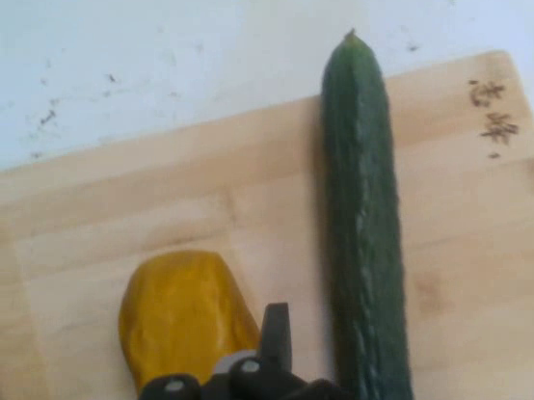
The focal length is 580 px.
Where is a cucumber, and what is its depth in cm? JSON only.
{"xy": [360, 208], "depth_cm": 28.7}
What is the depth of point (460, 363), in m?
0.298
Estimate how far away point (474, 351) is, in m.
0.299
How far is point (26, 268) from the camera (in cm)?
32.8
